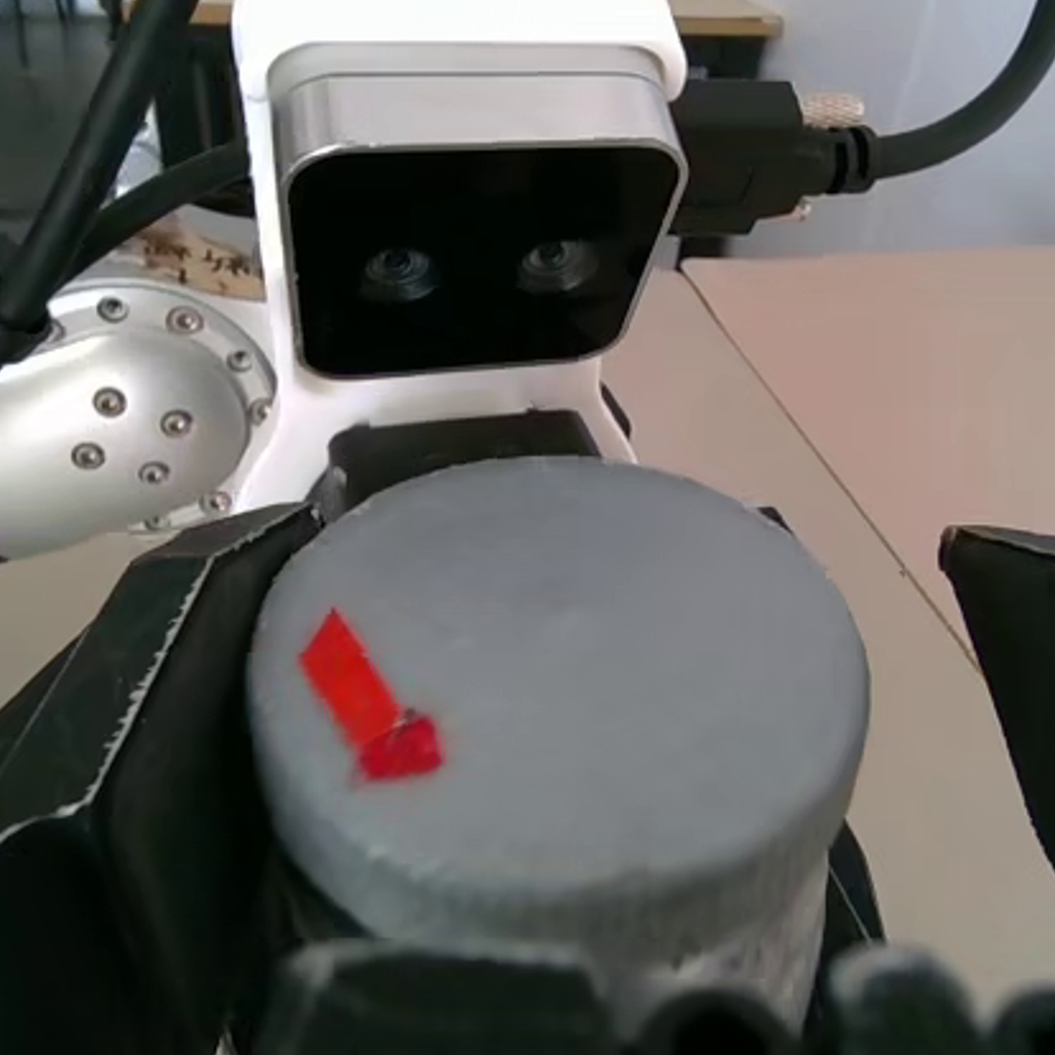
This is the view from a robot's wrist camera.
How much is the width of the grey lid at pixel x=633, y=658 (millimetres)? 45 millimetres
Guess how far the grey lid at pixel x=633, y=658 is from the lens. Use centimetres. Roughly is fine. 8 centimetres
